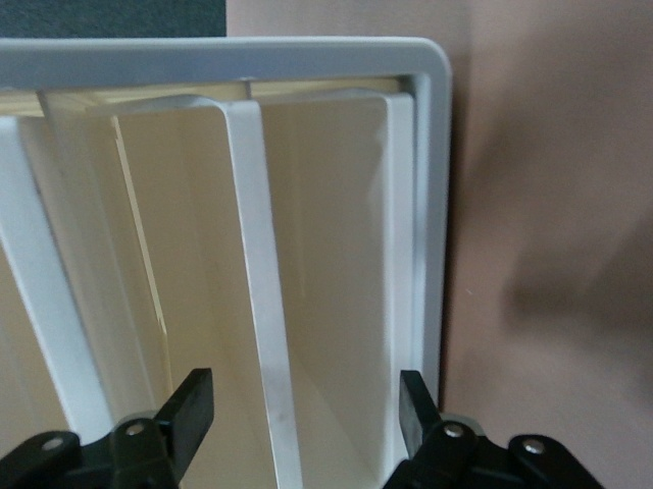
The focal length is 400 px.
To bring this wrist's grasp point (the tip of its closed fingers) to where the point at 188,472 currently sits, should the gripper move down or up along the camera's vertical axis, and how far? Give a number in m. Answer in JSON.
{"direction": "down", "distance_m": 0.104}

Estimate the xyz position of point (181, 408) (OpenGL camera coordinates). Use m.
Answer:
(-0.047, -0.050, -0.123)

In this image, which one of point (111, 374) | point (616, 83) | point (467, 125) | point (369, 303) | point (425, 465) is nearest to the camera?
point (425, 465)

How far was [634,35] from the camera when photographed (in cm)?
10.6

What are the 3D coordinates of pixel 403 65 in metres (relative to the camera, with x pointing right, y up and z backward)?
(0.027, 0.068, -0.145)

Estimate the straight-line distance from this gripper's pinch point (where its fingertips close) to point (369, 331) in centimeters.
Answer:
6.1

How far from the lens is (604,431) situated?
0.132 metres

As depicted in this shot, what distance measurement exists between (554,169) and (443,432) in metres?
0.093

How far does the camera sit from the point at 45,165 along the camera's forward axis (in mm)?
111

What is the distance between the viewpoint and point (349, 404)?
10.26 inches

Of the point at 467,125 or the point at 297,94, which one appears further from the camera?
the point at 467,125

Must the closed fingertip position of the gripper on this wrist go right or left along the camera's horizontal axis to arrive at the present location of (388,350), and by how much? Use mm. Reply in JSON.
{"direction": "right", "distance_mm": 40}

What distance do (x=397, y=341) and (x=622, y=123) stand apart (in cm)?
12.6

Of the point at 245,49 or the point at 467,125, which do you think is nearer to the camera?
the point at 245,49

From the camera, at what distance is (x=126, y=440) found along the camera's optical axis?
10.5 cm

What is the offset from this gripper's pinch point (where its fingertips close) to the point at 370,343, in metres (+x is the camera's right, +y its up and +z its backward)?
(0.033, 0.011, -0.051)

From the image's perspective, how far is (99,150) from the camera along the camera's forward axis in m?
0.192

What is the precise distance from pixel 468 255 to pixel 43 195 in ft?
0.523

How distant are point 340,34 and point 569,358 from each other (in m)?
0.223

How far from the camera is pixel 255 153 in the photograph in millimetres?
126

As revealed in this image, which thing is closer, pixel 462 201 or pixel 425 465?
pixel 425 465

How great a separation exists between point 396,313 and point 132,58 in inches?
5.66

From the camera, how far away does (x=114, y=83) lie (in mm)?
109

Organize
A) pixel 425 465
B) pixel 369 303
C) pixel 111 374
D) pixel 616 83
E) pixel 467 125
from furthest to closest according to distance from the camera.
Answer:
pixel 369 303 > pixel 467 125 > pixel 111 374 > pixel 616 83 > pixel 425 465

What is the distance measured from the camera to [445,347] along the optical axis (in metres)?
0.206

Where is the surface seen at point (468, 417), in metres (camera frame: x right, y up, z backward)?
(0.069, -0.083, -0.194)

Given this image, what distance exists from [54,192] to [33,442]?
0.222 feet
